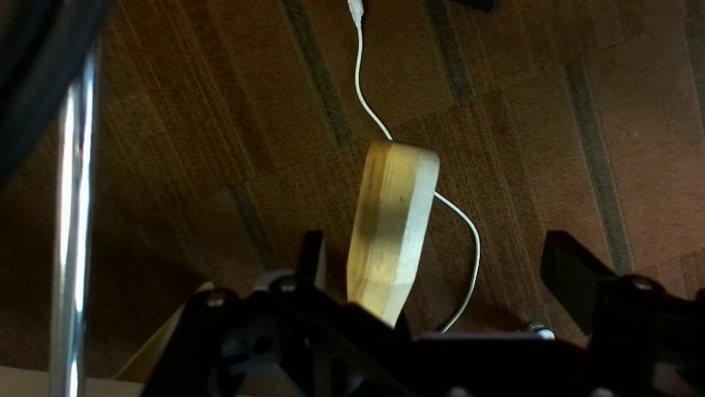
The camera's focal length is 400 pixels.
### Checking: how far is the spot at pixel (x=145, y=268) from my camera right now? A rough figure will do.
108 cm.

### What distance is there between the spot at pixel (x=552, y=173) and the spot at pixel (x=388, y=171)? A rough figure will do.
105 cm.

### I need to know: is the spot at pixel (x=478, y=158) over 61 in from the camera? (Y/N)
N.

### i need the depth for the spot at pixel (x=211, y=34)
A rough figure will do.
97 cm.

